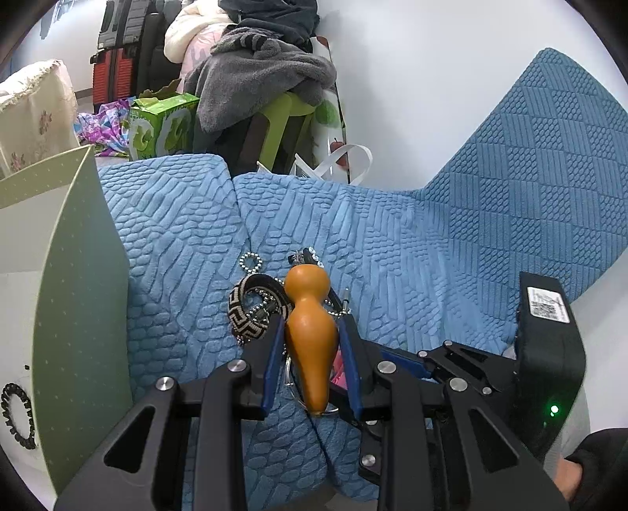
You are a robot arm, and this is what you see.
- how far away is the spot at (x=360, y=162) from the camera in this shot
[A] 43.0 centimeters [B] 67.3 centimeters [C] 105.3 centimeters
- B
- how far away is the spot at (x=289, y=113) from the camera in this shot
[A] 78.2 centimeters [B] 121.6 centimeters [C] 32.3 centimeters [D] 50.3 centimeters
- D
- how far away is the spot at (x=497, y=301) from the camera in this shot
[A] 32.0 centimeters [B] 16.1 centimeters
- A
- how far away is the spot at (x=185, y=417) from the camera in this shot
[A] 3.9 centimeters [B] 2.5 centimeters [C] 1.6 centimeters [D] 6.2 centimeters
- D
